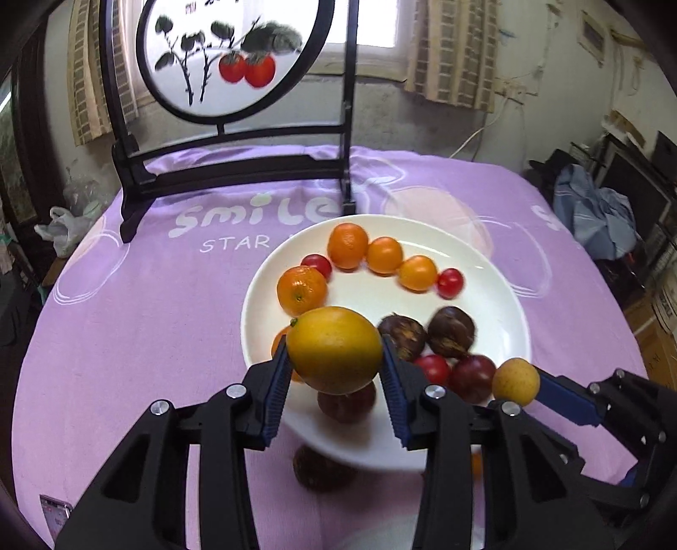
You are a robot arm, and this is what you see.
Question: What depth does the camera see the white plate at [499, 296] at?
Options: 0.229 m | 0.120 m
Answer: 0.229 m

Question: Check whether the distance from the camera to the point at [490, 186] is below 0.2 m.
Options: Yes | No
Answer: No

Question: Need to know the nearer one: the large yellow-orange citrus fruit at [334, 349] or the purple printed cloth at [148, 317].
Options: the purple printed cloth | the large yellow-orange citrus fruit
Answer: the large yellow-orange citrus fruit

Question: How much distance separates the camera from the dark fruit at [321, 468]?
Options: 0.353 m | 0.218 m | 0.135 m
Answer: 0.135 m

Question: How far is the point at [478, 200] from me, looking through this camera?
Options: 0.368 m | 0.217 m
Answer: 0.368 m

Question: What distance separates the point at [545, 351] from the camera?
Options: 0.512 m | 0.131 m | 0.325 m | 0.206 m
Answer: 0.206 m

Question: When you look at this picture and think about how far things are from the camera, which would you say is nearer, the point at [140, 200] or the point at [247, 330]?
Options: the point at [247, 330] | the point at [140, 200]
Answer: the point at [247, 330]

Question: Checking: how far is the point at [361, 410] from my camera right now?
Options: 0.068 m | 0.150 m
Answer: 0.150 m

